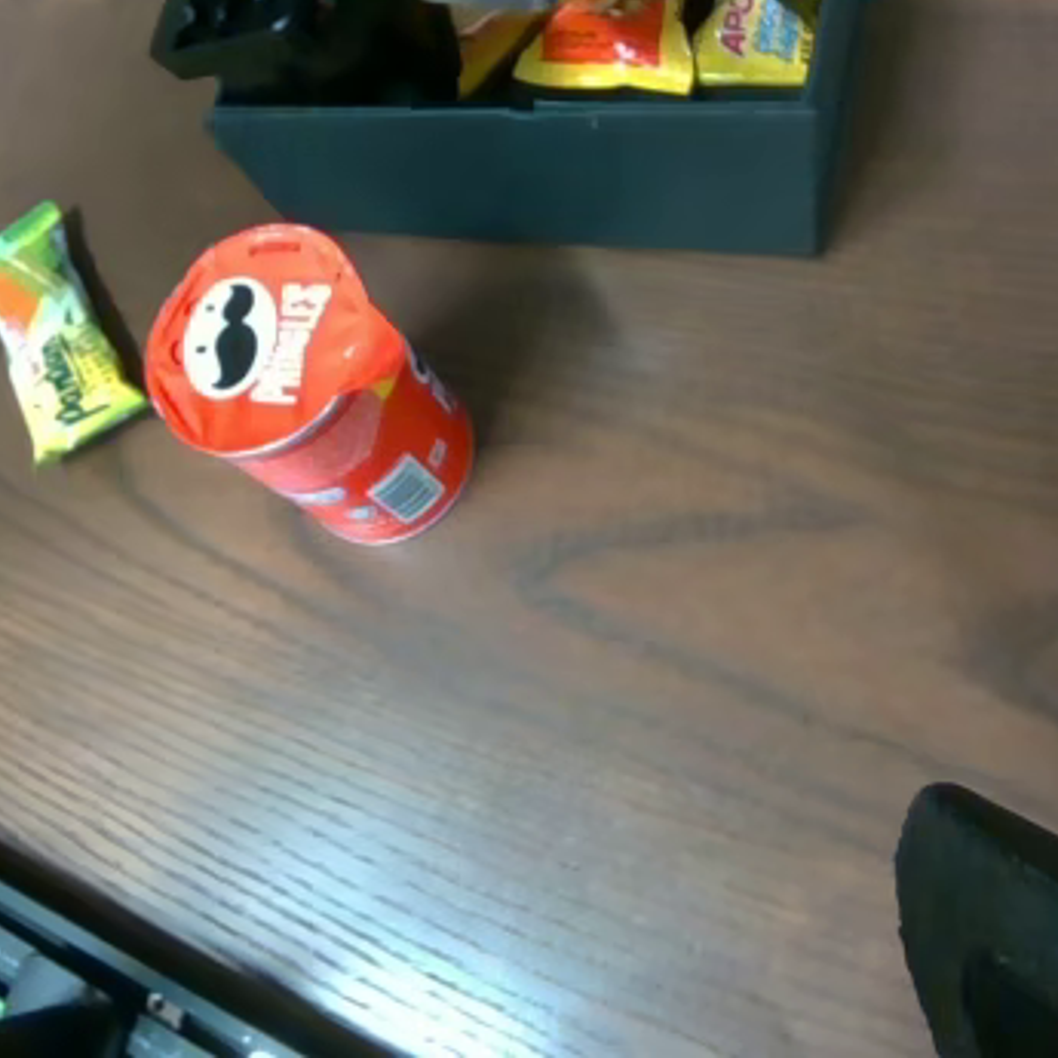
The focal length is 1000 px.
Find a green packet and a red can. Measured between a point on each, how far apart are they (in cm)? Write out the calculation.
Green packet: pixel (19, 274), depth ≈ 43.7 cm
Red can: pixel (292, 384), depth ≈ 27.2 cm
Gap across the image ≈ 15.4 cm
Depth gap = 43.7 − 27.2 = 16.5 cm
Distance = √(gap across the image² + depth gap²) = √(15.4² + 16.5²) = 22.6 cm
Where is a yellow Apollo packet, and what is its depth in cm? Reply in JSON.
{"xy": [755, 41], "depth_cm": 32.9}
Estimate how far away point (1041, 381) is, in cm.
29.3
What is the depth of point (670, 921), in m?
0.29
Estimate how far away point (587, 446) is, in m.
0.34
